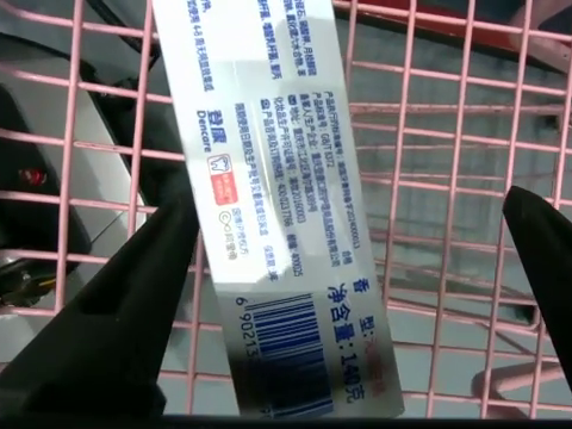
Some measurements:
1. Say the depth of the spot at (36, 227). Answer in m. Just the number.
0.583
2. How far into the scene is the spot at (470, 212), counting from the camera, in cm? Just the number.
74.8
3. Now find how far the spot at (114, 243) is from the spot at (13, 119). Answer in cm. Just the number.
22.1
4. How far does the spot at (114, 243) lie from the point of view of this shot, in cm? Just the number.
56.3
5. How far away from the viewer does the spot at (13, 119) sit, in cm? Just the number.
57.2
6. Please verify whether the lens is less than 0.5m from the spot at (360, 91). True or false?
false
